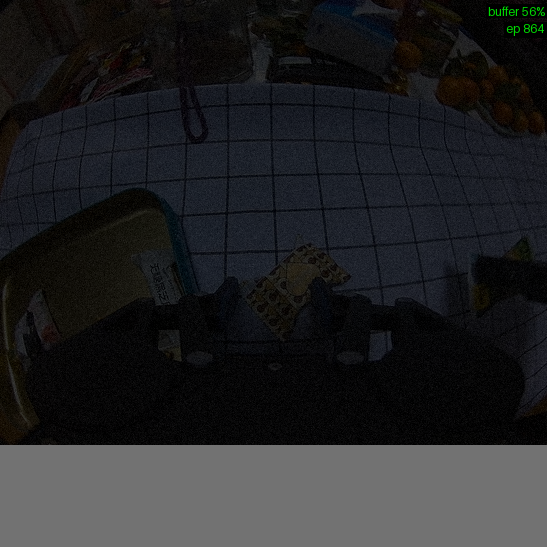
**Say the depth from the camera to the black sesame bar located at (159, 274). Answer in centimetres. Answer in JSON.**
{"answer_cm": 17.4}

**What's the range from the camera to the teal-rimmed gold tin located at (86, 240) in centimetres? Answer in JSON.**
{"answer_cm": 20.8}

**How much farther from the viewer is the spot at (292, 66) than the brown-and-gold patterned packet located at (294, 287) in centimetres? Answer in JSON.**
{"answer_cm": 8.3}

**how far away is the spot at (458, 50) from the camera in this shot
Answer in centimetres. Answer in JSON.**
{"answer_cm": 25.5}

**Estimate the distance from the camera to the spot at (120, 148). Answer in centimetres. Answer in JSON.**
{"answer_cm": 22.0}

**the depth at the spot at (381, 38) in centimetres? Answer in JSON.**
{"answer_cm": 21.1}

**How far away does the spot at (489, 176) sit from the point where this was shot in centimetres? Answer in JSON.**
{"answer_cm": 23.0}

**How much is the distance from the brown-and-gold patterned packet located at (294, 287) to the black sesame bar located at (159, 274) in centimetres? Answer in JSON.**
{"answer_cm": 10.0}

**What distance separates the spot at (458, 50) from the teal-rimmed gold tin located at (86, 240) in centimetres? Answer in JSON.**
{"answer_cm": 57.0}

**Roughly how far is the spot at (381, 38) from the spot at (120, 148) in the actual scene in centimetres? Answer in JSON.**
{"answer_cm": 30.7}

